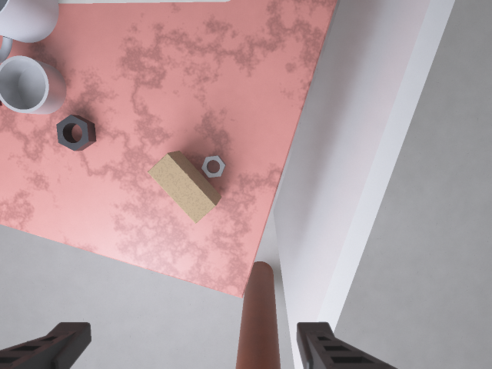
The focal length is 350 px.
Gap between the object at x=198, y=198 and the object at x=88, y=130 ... 9.0 cm
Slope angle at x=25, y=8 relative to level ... 88°
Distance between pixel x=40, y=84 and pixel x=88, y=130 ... 8.7 cm
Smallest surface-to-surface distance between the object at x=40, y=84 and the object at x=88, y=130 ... 2.0 cm
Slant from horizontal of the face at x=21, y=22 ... 88°
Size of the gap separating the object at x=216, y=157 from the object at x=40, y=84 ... 19.4 cm
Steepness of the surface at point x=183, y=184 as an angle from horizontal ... 0°
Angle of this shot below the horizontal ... 82°
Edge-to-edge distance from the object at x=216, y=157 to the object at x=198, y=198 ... 0.7 cm
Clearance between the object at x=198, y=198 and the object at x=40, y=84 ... 14.7 cm
